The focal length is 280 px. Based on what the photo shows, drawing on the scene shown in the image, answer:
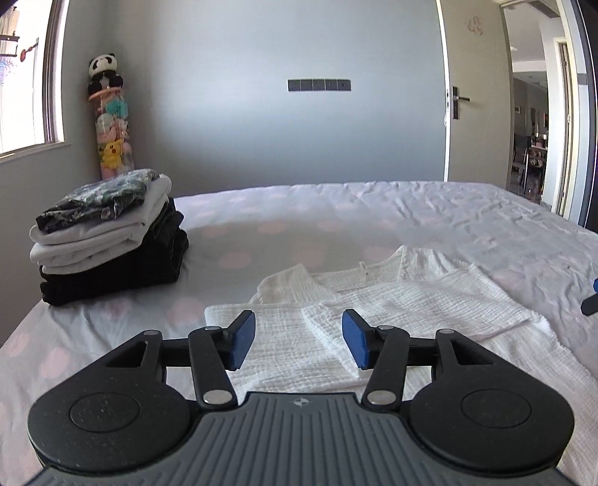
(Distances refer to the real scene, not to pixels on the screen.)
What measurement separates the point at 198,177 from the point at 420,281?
177.5 centimetres

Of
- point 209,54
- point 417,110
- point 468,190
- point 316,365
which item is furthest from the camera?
point 417,110

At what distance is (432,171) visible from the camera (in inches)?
74.31

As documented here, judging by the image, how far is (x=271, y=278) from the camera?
46.9 centimetres

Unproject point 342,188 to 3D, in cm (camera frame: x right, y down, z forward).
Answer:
(17.2, -25.1, 110.5)

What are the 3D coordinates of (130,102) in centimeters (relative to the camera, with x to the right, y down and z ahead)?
(-124.7, -108.1, 155.3)

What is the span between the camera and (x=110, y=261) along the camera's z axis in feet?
1.368

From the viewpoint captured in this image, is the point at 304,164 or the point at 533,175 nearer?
the point at 304,164

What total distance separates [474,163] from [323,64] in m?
1.376

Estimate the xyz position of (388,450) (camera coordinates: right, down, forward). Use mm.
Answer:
(18, 40, 43)

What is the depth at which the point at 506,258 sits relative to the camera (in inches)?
20.02

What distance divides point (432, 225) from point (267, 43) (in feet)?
5.438

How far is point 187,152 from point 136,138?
444mm

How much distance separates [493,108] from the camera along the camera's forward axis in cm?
163.6

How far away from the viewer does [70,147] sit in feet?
4.028

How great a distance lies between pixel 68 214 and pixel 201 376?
466 mm

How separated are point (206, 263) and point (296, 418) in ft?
1.754

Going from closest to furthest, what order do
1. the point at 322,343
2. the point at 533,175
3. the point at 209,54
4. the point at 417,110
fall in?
the point at 322,343
the point at 209,54
the point at 417,110
the point at 533,175

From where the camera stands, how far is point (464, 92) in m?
1.571

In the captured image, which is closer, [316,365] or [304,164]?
[316,365]

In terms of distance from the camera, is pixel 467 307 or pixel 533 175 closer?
pixel 467 307

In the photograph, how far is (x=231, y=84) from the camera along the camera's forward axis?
1605 mm

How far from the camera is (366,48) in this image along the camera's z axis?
1.535 m
